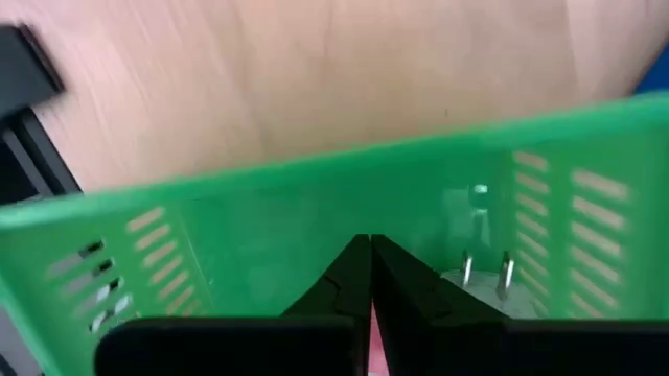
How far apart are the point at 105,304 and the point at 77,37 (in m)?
0.093

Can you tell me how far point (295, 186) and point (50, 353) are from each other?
8.6cm

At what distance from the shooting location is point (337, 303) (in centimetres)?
6.2

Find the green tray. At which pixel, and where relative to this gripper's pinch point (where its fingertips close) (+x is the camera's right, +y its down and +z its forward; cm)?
[313,209], offset (-2.0, -1.0, 2.5)

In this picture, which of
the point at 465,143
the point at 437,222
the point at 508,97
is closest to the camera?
the point at 465,143

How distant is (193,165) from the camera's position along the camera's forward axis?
131 mm

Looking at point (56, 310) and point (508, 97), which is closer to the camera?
point (56, 310)

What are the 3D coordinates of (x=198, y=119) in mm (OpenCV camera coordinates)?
(-51, -26, 124)

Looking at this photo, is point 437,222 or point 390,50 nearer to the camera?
point 390,50

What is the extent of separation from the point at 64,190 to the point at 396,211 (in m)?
0.139

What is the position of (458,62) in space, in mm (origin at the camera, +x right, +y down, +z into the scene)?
(40, -41, 109)

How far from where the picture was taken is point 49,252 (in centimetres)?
8.7

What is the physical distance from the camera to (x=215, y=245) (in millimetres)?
142

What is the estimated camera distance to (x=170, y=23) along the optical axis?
0.113 metres

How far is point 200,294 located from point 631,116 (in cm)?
15.2

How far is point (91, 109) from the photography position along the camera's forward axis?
4.98 inches

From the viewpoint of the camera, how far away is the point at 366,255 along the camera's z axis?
8.7 centimetres

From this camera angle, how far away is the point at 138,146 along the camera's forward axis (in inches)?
5.13
